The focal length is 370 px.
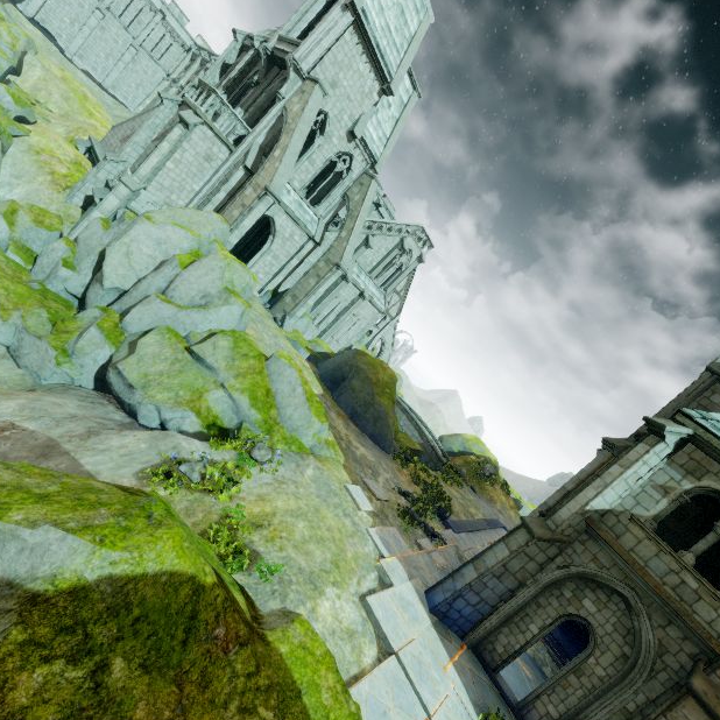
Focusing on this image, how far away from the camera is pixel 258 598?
6787 millimetres

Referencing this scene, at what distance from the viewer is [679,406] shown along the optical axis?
58.4ft

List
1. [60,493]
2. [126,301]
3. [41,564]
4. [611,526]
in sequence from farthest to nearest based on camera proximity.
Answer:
[126,301] > [611,526] > [60,493] > [41,564]

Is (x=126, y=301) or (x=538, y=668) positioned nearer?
(x=538, y=668)

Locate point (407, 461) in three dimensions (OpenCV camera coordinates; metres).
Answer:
(2.72, 5.90, 21.65)

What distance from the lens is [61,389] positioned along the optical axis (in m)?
13.6

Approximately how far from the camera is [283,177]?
62.6 feet

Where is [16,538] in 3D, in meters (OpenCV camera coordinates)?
(-2.72, 1.42, 2.94)

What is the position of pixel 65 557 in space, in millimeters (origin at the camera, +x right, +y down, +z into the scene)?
(-2317, 1553, 2923)

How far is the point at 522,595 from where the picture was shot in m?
10.2

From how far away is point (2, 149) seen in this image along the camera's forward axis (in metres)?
19.0

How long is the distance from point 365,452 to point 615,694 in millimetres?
11625

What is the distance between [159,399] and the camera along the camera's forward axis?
39.5ft

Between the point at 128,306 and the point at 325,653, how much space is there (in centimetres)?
1599

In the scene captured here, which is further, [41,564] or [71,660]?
[41,564]

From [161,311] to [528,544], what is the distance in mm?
14724

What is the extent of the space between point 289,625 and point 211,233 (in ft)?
57.3

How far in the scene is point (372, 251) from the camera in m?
32.5

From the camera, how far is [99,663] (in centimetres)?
255

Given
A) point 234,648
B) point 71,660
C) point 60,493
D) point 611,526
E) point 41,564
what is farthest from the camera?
point 611,526

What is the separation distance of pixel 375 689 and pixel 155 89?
195 ft

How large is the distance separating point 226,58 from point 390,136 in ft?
42.4

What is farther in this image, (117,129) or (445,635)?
(117,129)
